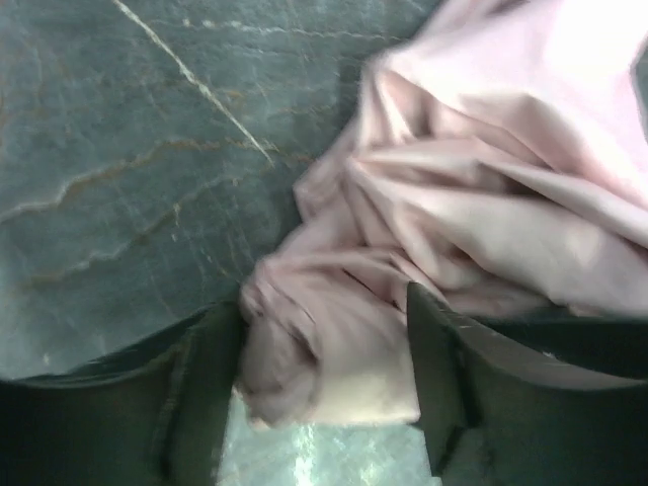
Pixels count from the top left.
Distance of the surface at [317, 355] from the lens? [cm] Digits only.
Answer:
13.4
How distant is the surface at [597, 200] from the surface at [317, 355]? [cm] Digits only.
Answer:
12.5
What is the depth value of the surface at [258, 185]? [cm] Digits only.
Answer:
14.9
How far does the camera sit from the surface at [207, 100]? [cm] Digits only.
Answer:
13.2
In terms of distance to the camera, which is greater: the surface at [521, 412] or the surface at [597, 200]?
Answer:
surface at [597, 200]
the depth at the surface at [397, 439]? [cm] Digits only.
Answer:
23.4
I want to know how far the surface at [201, 260] is from the camera. [cm] Digits only.
Answer:
14.1
